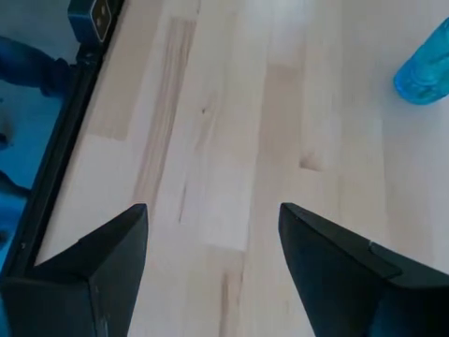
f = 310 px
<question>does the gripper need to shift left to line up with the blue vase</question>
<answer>Nope</answer>
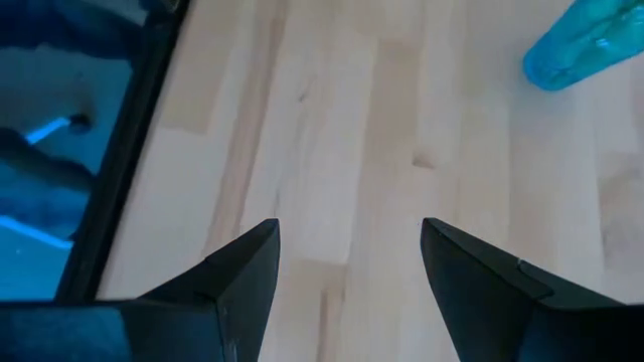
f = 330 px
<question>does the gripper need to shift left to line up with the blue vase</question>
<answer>Nope</answer>
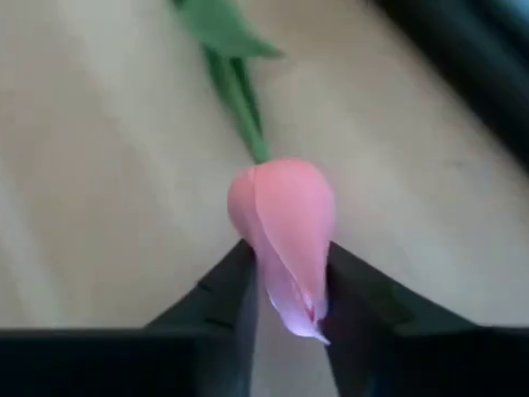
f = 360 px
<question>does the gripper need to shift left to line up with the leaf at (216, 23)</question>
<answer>Yep</answer>
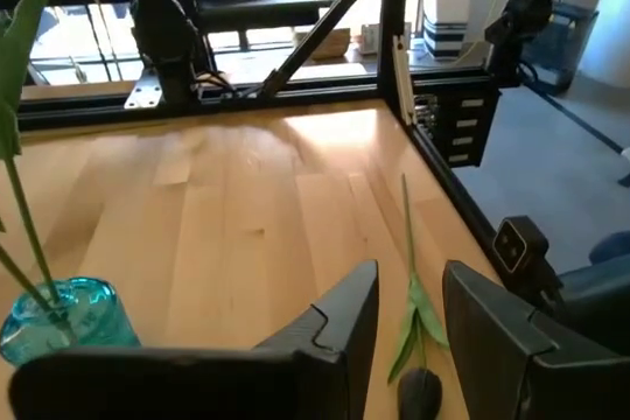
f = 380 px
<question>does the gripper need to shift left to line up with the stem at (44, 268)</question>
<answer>Yep</answer>
